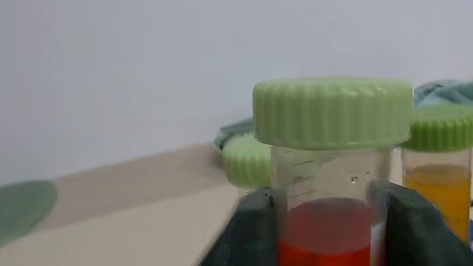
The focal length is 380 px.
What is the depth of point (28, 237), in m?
0.37
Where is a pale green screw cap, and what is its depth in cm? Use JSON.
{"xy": [301, 113], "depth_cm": 7.5}
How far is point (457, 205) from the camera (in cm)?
15.9
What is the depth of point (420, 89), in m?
0.61
